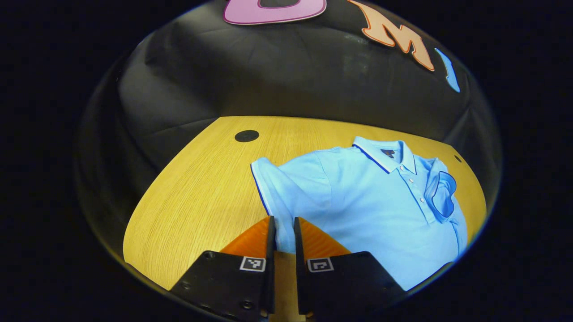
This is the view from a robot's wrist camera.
What's the front-to-back distance from the wooden worktop seen at (x=197, y=192) to the spot at pixel (x=279, y=103), relative to the camera? Give it in cm. Answer: 16.4 cm.
What distance separates the wooden worktop seen at (x=197, y=192) from the spot at pixel (x=331, y=197)? Give it in cm. Answer: 18.0 cm.
From this vantage point, how far off is the light blue polo shirt seen at (x=371, y=201)? Give it in cm. Answer: 16.3 cm.
